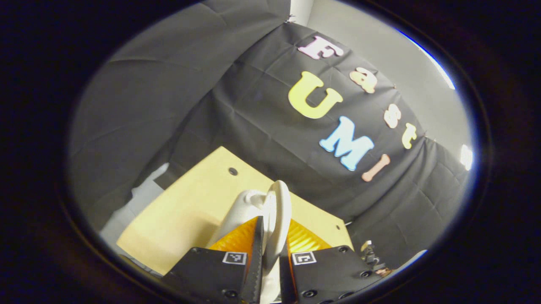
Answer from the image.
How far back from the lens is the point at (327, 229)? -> about 70.9 centimeters
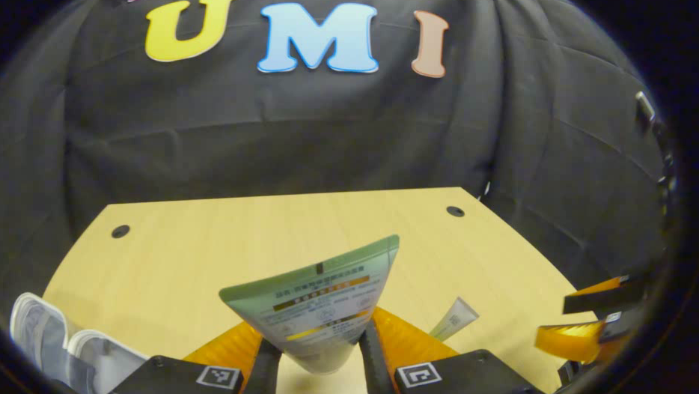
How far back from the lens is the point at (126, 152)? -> about 57.3 centimeters
